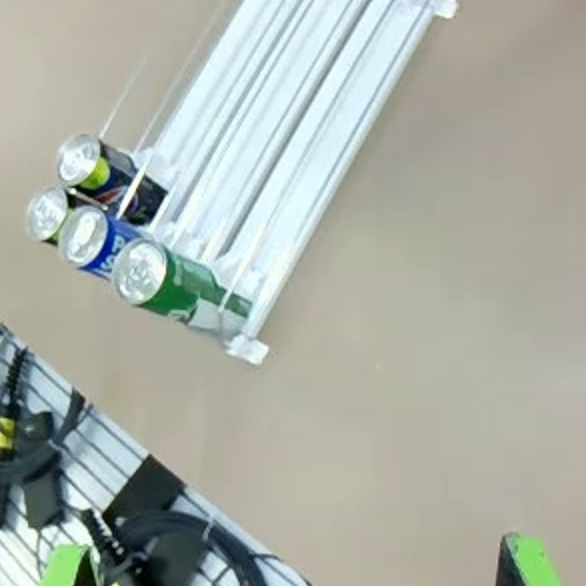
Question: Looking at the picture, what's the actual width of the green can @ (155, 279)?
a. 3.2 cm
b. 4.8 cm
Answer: b.

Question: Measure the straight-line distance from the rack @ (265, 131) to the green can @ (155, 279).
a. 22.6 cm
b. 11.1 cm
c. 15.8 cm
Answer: a.

